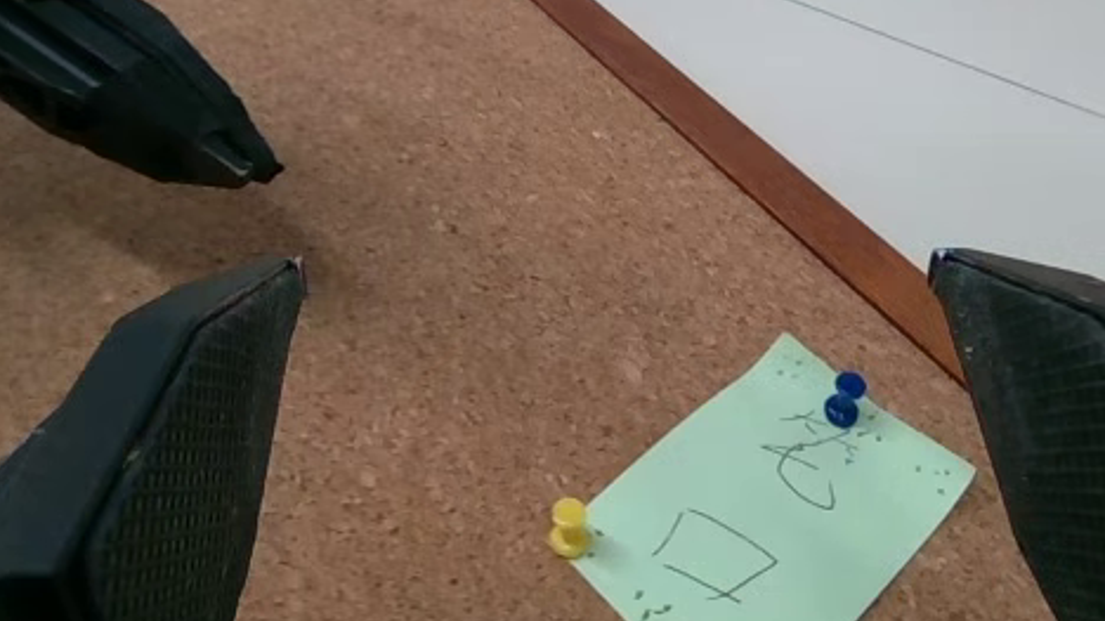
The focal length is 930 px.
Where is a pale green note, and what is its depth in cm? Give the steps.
Location: (761, 525)
Endpoints: (668, 435), (865, 611)
Size in the image = √((865 - 668)² + (611 - 435)²) = 264 px
Physical size ≈ 5.1 cm
Distance from the camera = focal length × physical size / size in the image = 930 × 5.1 / 264 = 18.0 cm
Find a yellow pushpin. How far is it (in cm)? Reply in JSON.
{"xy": [567, 537], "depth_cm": 18.1}
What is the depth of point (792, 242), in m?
0.248
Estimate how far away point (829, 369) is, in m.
0.213
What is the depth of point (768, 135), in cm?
28.9
